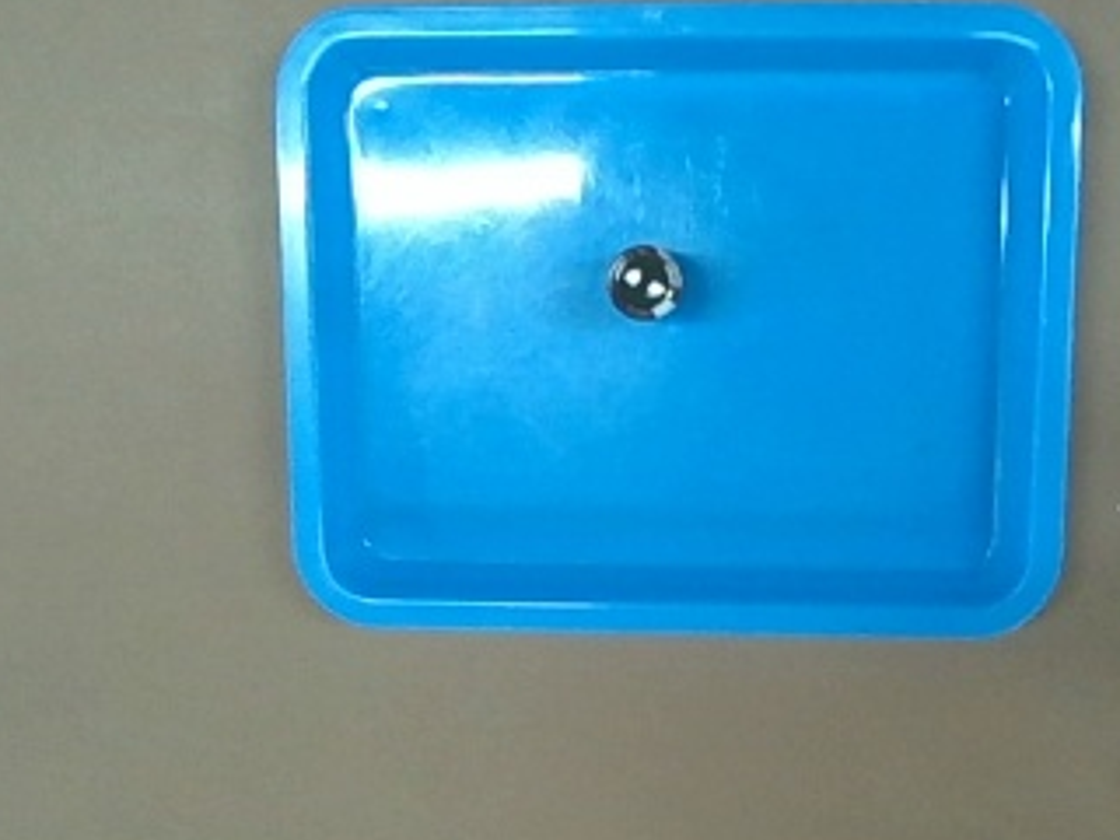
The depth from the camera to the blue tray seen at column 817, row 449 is 0.607m.
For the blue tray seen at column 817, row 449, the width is 0.332m.
